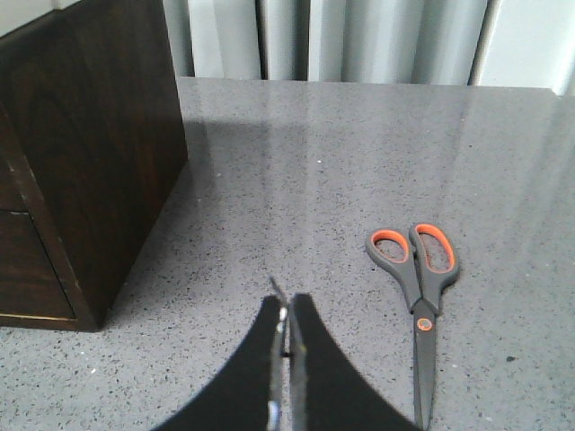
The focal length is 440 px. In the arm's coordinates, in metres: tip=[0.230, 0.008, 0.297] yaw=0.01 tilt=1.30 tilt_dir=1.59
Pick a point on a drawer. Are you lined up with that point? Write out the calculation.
Drawer: pixel (30, 289)
Spot straight below the gripper: below the picture
Error right in the picture ≈ -0.182 m
Error up in the picture ≈ 0.139 m
Picture right, in the arm's axes = (cos(yaw), sin(yaw)) = (cos(0.01), sin(0.01)) = (1.000, 0.010)
Picture up, in the arm's axes = (-sin(yaw), cos(yaw)) = (-0.010, 1.000)
Move = error right × picture right + error up × picture up = -0.182 × (1.000, 0.010) + 0.139 × (-0.010, 1.000) = (-0.183, 0.137) m
Target = tip + move = (0.230, 0.008) + (-0.183, 0.137) = (0.047, 0.145) m
Distance to move = √((-0.183)² + 0.137²) = 0.229 m
Lined up (within 0.02 m)? 0.229 ≥ 0.02, so no
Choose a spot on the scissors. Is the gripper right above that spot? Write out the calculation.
Scissors: pixel (422, 282)
Spot straight below the gripper: below the picture
Error right in the picture ≈ 0.100 m
Error up in the picture ≈ 0.175 m
Picture right, in the arm's axes = (cos(yaw), sin(yaw)) = (cos(0.01), sin(0.01)) = (1.000, 0.010)
Picture up, in the arm's axes = (-sin(yaw), cos(yaw)) = (-0.010, 1.000)
Move = error right × picture right + error up × picture up = 0.100 × (1.000, 0.010) + 0.175 × (-0.010, 1.000) = (0.098, 0.176) m
Target = tip + move = (0.230, 0.008) + (0.098, 0.176) = (0.328, 0.184) m
Distance to move = √(0.098² + 0.176²) = 0.201 m
Lined up (within 0.02 m)? 0.201 ≥ 0.02, so no
